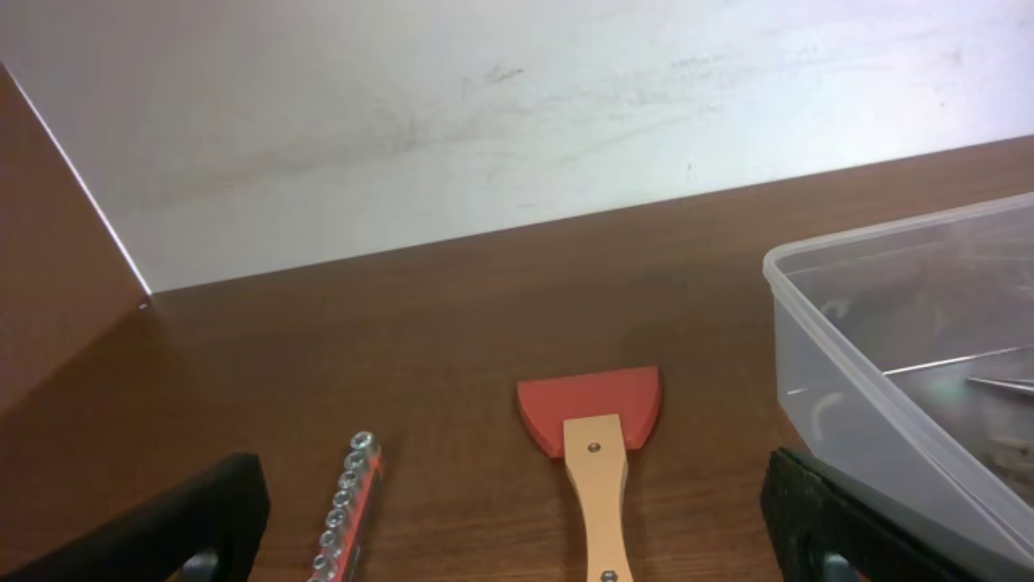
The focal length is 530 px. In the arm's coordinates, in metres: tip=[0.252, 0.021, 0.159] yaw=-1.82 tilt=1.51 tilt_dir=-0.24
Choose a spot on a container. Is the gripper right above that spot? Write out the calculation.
Container: pixel (902, 293)
Going straight down, the gripper lands: below the image
Offset right in the image ≈ 0.199 m
Offset up in the image ≈ 0.189 m
Image right, in the arm's axes = (cos(yaw), sin(yaw)) = (cos(-1.82), sin(-1.82)) = (-0.247, -0.969)
Image up, in the arm's axes = (-sin(yaw), cos(yaw)) = (0.969, -0.247)
Move = offset right · image right + offset up · image up = 0.199 · (-0.247, -0.969) + 0.189 · (0.969, -0.247) = (0.134, -0.240) m
New position = tip + move = (0.252, 0.021) + (0.134, -0.240) = (0.386, -0.219) m
Distance to move = √(0.134² + (-0.240)²) = 0.275 m
Lined up (within 0.02 m)? 0.275 ≥ 0.02, so no
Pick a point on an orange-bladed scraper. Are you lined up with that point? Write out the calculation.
Orange-bladed scraper: pixel (590, 413)
Going straight down, the gripper lands: below the image
Offset right in the image ≈ 0.015 m
Offset up in the image ≈ 0.183 m
Image right, in the arm's axes = (cos(yaw), sin(yaw)) = (cos(-1.82), sin(-1.82)) = (-0.247, -0.969)
Image up, in the arm's axes = (-sin(yaw), cos(yaw)) = (0.969, -0.247)
Move = offset right · image right + offset up · image up = 0.015 · (-0.247, -0.969) + 0.183 · (0.969, -0.247) = (0.174, -0.060) m
New position = tip + move = (0.252, 0.021) + (0.174, -0.060) = (0.426, -0.039) m
Distance to move = √(0.174² + (-0.060)²) = 0.184 m
Lined up (within 0.02 m)? 0.184 ≥ 0.02, so no
